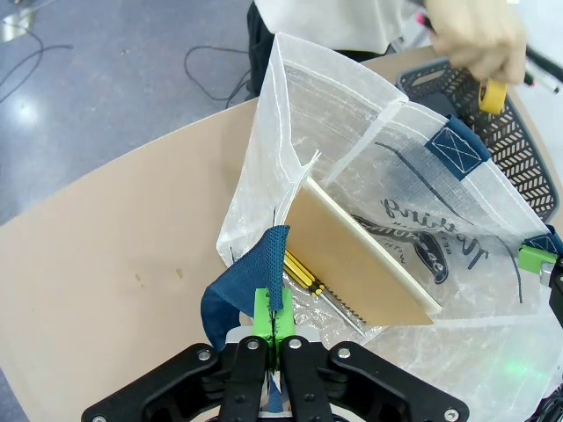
Question: From the camera, how far is pixel (32, 86), in m?
Answer: 1.28

Question: From the camera, how far is pixel (197, 75), in m?
Answer: 1.39

Question: From the camera, how far is pixel (10, 127), in m?
Answer: 1.22

Question: From the camera, how far is pixel (43, 146), in m?
Answer: 1.23

Question: From the camera, how far is pixel (122, 407), in m?
Answer: 0.07

Question: From the camera, how far is pixel (460, 170), in m?
Answer: 0.20

Question: So how far away from us is pixel (413, 175) in this picture, in m?
Answer: 0.24

